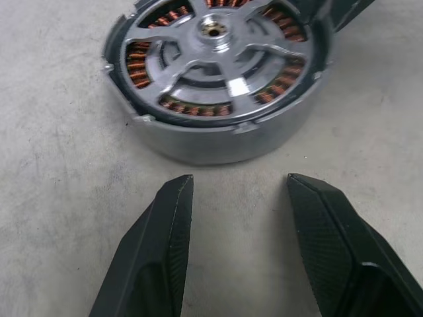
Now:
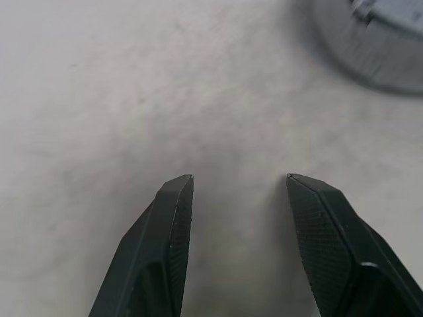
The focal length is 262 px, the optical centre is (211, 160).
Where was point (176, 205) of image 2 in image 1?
on the gripper
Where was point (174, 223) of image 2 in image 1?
on the gripper
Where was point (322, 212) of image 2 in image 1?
on the gripper
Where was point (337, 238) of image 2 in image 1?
on the gripper
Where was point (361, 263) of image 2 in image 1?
on the gripper
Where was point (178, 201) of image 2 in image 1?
on the gripper
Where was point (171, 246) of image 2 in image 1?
on the gripper
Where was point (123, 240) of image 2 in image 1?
on the gripper
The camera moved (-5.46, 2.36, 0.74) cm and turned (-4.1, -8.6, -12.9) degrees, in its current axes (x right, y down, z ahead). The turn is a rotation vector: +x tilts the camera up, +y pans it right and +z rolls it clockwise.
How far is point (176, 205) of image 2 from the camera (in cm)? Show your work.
Match in image 1: it moves with the camera, so can't triangulate
Depth by eye ≈ 7.5 cm
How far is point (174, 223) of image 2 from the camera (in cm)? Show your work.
Match in image 1: it moves with the camera, so can't triangulate
Depth by eye ≈ 6.9 cm
